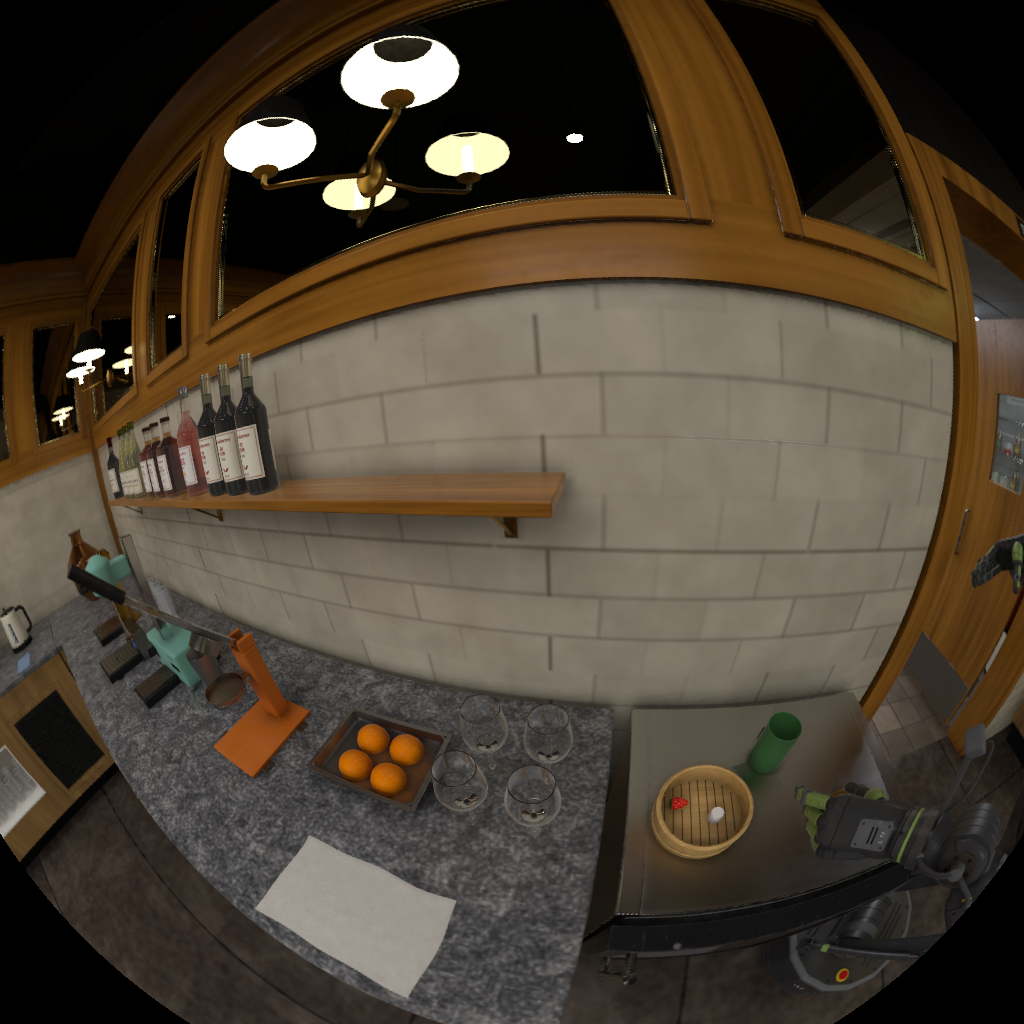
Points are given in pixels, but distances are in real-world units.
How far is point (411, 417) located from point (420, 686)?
643 millimetres

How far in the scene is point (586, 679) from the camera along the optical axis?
0.730 metres

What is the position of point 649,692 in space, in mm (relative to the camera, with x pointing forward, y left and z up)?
(704, -306, -402)

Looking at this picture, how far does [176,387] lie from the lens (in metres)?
0.771

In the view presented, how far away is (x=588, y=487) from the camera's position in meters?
0.590

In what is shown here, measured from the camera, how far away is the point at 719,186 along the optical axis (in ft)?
1.125

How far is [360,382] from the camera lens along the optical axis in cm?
62.7

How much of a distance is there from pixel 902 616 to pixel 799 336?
2.324ft

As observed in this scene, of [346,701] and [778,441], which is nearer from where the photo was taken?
[778,441]

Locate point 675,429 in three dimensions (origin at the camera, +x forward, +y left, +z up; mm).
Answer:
(522, -256, 129)

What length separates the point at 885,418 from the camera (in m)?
0.393

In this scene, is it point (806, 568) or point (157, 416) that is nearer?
point (806, 568)

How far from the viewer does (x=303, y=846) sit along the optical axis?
37.9cm

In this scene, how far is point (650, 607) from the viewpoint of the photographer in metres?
0.634

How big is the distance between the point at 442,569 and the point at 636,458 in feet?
1.404

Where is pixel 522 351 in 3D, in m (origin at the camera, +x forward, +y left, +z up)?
(0.541, -0.017, 0.255)

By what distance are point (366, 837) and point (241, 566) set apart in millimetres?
899

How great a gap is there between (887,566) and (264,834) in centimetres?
135.6

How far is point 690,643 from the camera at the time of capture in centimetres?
63.9

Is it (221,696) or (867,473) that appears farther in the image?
(221,696)

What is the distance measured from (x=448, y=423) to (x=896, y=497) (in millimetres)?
888
